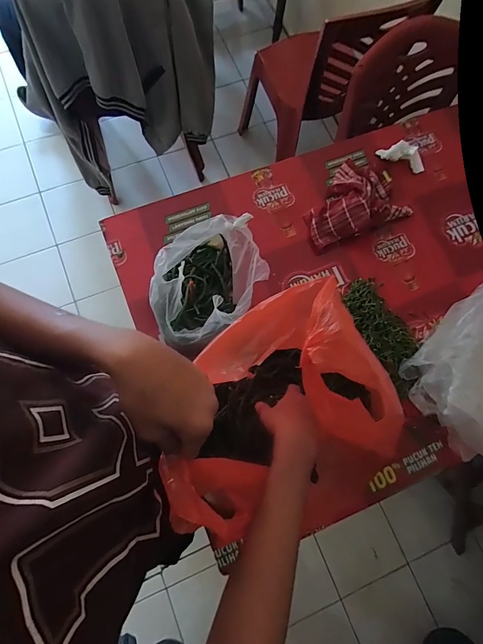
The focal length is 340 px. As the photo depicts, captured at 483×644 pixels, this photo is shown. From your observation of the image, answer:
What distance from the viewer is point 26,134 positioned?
5.698 feet

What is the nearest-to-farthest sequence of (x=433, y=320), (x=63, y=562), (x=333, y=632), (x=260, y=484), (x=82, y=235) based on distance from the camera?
(x=63, y=562)
(x=260, y=484)
(x=433, y=320)
(x=333, y=632)
(x=82, y=235)

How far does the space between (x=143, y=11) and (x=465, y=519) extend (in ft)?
6.627

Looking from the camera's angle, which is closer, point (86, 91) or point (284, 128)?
point (86, 91)

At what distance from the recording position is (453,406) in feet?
2.044

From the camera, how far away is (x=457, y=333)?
0.716 m

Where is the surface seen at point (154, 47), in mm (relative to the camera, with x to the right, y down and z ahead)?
(-269, -850, 1051)

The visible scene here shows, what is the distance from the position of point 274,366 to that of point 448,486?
117.1 centimetres

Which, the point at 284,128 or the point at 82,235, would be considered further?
the point at 82,235

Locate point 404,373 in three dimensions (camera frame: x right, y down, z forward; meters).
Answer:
(0.358, 0.114, 0.747)

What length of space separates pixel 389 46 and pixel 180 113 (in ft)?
2.367

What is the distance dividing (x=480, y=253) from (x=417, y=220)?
0.561ft

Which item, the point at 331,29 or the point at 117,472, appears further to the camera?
the point at 331,29

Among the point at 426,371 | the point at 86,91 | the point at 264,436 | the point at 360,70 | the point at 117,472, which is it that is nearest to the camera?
the point at 117,472

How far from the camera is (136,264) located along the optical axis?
86.1cm

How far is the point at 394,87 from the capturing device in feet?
3.276

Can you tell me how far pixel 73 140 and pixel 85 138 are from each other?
45 millimetres

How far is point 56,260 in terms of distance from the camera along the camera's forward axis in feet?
5.431

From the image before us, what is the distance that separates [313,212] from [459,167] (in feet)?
1.434

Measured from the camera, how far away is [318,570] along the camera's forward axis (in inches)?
58.72

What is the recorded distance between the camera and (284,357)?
0.629m

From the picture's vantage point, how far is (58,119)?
1140 mm

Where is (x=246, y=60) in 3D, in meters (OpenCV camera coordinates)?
(0.031, -1.537, 1.994)
